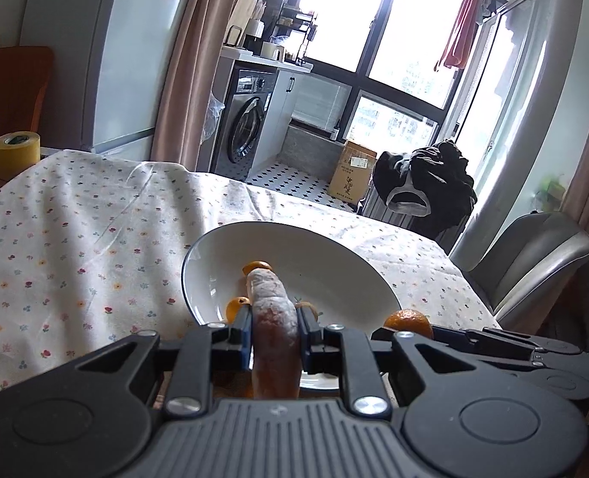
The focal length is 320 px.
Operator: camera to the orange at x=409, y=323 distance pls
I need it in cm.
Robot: roughly 19.4 centimetres
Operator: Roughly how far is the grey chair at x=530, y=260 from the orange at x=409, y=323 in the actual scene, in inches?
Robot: roughly 42.6 inches
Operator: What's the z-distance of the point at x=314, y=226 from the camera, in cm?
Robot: roughly 46.1 centimetres
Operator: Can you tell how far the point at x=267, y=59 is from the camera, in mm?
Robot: roughly 1588 millimetres
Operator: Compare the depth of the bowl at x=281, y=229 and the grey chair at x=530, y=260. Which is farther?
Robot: the grey chair
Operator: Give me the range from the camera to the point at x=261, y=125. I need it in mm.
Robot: roughly 2039 millimetres
